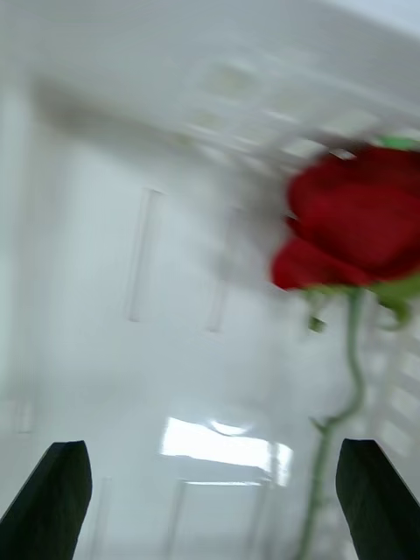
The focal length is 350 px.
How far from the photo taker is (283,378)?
22.8cm

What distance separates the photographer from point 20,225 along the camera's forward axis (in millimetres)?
176

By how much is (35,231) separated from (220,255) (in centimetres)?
10.1

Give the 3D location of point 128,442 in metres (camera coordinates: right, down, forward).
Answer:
(-0.048, 0.100, 0.213)

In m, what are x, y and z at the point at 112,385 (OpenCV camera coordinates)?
(-0.055, 0.062, 0.204)

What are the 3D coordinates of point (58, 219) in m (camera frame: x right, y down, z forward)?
(-0.077, -0.033, 0.180)

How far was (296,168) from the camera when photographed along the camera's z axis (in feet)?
0.66

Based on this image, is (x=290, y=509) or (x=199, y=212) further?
(x=290, y=509)

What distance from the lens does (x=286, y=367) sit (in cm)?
22.7

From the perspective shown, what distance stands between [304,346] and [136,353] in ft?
0.35

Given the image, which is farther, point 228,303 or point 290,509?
point 290,509

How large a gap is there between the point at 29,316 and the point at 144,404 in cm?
8.5

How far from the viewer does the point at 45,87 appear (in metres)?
0.17

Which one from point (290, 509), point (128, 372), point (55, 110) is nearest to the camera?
point (55, 110)

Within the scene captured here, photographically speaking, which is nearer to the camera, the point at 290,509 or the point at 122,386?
the point at 122,386

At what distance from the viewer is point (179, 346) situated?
0.21 metres

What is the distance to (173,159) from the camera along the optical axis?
18.8 centimetres

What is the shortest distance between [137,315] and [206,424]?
8.6 cm

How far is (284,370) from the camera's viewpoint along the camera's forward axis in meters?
0.23

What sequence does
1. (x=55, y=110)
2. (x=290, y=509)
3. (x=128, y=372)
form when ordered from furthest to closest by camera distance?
1. (x=290, y=509)
2. (x=128, y=372)
3. (x=55, y=110)

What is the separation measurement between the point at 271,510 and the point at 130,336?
17.0 centimetres

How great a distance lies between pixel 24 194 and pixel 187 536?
245 millimetres

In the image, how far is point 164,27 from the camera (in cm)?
17.6
